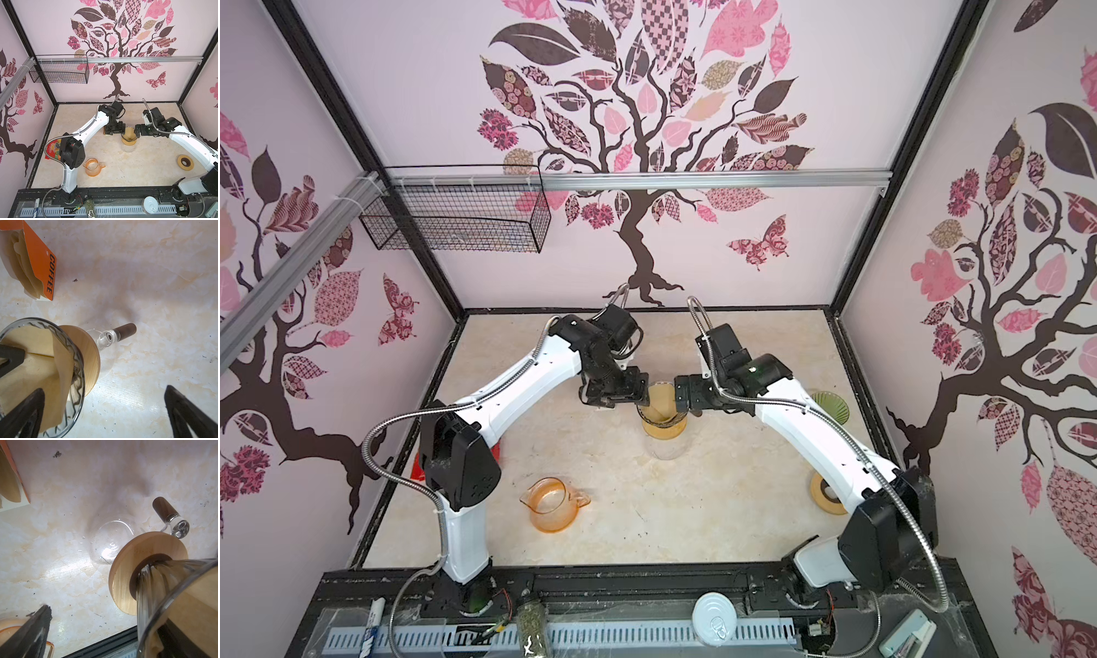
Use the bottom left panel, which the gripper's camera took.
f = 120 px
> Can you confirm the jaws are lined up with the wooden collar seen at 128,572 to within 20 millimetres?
no
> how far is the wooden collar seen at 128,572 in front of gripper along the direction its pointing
39 millimetres
